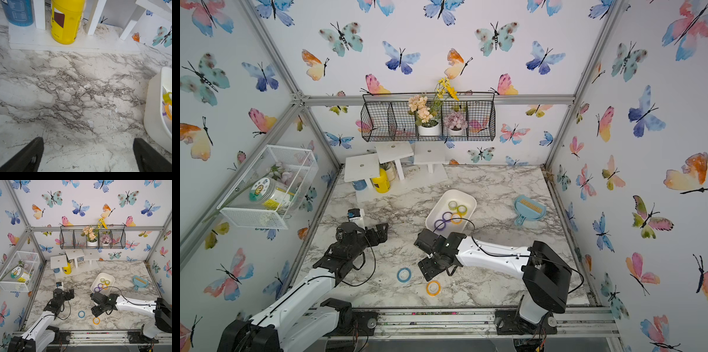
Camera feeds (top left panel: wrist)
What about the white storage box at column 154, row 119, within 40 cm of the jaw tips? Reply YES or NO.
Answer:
YES.
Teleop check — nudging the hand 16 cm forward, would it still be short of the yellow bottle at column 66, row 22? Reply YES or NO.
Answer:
YES.
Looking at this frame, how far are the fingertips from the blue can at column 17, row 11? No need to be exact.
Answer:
30 cm.
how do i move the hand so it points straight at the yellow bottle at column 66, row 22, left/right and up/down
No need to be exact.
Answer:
Left 5 cm, up 11 cm.
